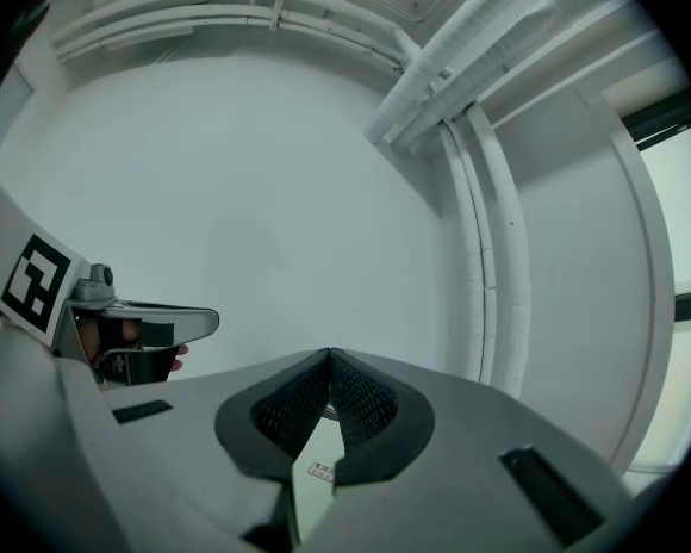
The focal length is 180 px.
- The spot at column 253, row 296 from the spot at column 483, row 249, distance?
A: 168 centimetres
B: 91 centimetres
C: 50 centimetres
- B
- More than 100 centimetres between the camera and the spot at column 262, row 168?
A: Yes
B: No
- B
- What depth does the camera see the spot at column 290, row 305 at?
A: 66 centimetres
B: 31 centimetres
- A
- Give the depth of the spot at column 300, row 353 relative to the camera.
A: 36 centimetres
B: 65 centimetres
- B
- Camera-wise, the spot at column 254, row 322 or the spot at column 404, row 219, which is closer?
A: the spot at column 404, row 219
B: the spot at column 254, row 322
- B
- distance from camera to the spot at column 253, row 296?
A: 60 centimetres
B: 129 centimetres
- A
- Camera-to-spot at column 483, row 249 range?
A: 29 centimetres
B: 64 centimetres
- B
